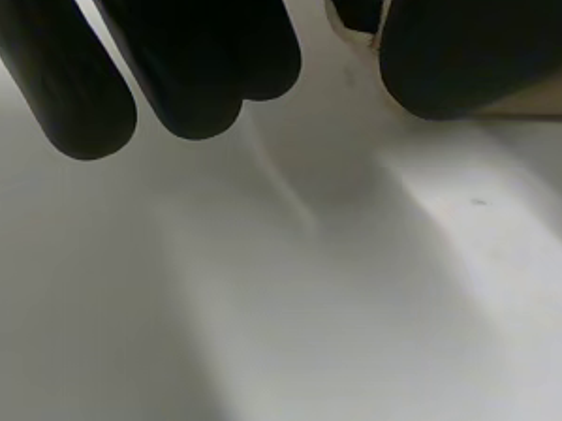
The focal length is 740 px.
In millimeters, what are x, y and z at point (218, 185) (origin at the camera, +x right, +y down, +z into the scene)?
(-12, -5, 145)

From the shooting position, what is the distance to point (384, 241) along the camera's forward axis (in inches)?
5.26

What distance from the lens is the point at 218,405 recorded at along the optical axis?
10.9 cm

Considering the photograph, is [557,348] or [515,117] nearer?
[557,348]

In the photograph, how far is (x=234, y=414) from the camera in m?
0.11

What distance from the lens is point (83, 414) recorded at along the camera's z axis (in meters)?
0.11

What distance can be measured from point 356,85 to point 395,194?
1.56 inches

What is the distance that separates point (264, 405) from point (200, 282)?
1.02 inches

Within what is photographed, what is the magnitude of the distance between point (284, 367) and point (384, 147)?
5.9 cm

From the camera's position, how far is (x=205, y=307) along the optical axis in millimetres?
122

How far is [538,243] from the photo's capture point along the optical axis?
0.437ft

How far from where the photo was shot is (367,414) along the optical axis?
0.11 metres

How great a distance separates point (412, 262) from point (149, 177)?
54 mm

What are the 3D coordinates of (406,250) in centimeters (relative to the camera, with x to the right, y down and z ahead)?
(2.2, 0.7, 13.2)

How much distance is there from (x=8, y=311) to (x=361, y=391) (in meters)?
0.06

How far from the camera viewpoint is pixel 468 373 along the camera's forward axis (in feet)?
0.37

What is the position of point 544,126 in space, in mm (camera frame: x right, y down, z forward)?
(57, -18, 159)

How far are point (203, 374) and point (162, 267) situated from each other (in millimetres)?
24

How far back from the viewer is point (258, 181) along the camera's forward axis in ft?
0.48
